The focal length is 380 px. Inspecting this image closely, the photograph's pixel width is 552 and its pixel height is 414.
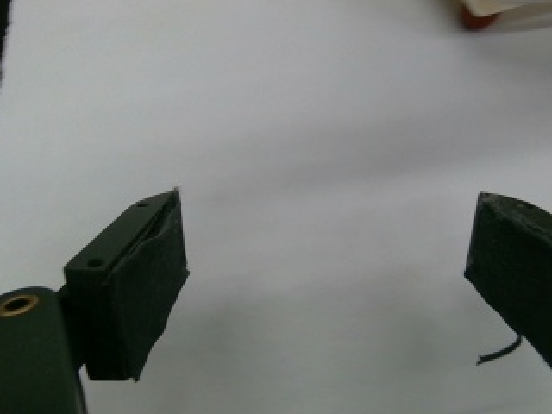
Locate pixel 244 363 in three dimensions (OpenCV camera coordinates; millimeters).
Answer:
(-10, 48, 116)

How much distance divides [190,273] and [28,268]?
0.060 meters

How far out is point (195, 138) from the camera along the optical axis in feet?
0.521

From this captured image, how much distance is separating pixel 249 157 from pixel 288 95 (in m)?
0.037

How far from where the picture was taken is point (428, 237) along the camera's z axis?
12.9 cm

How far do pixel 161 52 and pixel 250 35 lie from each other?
0.045 metres

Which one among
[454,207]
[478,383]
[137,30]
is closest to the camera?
[478,383]

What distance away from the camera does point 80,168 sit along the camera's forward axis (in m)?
0.157

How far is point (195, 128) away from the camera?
161 millimetres

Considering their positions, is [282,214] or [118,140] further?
[118,140]

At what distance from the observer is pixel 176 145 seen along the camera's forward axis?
158mm

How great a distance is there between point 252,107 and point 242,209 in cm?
5.0

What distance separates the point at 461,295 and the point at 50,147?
0.171 m

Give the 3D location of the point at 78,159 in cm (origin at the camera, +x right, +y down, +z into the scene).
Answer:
(-8.2, -2.0, 15.9)

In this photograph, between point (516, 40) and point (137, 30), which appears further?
point (137, 30)

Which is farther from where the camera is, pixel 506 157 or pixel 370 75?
pixel 370 75

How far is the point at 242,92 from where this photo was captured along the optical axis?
16.9cm

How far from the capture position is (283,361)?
0.115 m

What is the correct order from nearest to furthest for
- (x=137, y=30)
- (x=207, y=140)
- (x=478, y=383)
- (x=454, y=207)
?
1. (x=478, y=383)
2. (x=454, y=207)
3. (x=207, y=140)
4. (x=137, y=30)

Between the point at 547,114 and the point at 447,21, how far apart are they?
6.8 centimetres

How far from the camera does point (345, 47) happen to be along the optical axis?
0.177 meters

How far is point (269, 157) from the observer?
15.1 centimetres

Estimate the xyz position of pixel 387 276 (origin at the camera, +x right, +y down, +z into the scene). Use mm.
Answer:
(37, 23, 124)
